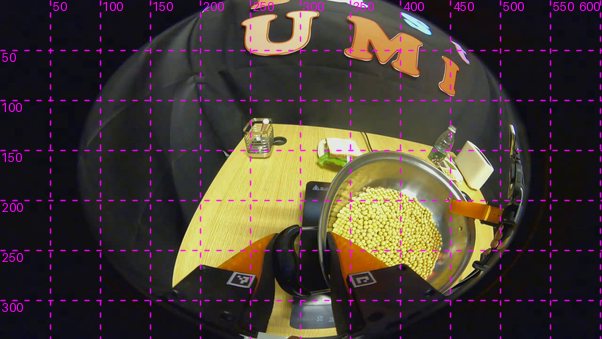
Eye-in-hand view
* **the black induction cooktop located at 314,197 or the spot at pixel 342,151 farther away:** the spot at pixel 342,151
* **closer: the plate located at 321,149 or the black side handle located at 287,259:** the black side handle
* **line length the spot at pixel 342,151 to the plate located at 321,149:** 80 mm
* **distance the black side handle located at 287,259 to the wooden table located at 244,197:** 256 mm
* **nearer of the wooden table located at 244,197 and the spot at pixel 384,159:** the spot at pixel 384,159
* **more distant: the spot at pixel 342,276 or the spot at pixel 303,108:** the spot at pixel 303,108
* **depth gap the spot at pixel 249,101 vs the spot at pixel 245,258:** 519 mm
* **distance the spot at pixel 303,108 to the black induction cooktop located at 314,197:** 499 mm
